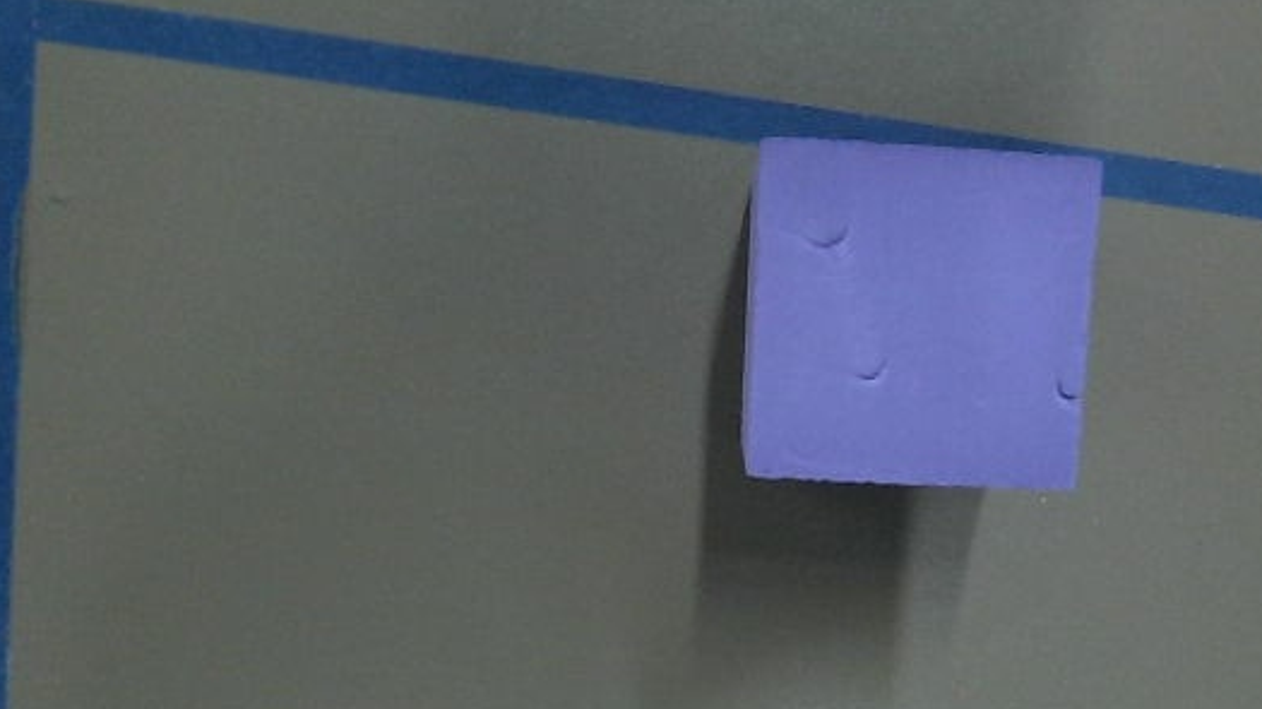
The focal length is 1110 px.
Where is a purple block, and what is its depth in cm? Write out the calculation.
Location: (917, 272)
Edge pixels: (909, 483), (929, 147)
Size in pixels = sqrt((929 - 909)^2 + (483 - 147)^2) = 337 px
Actual size ≈ 5.6 cm
Depth = focal length * actual size / size in pixels = 1110 * 5.6 / 337 = 18.4 cm
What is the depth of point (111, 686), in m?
0.25
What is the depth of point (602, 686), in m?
0.26
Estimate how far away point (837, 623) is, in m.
0.26
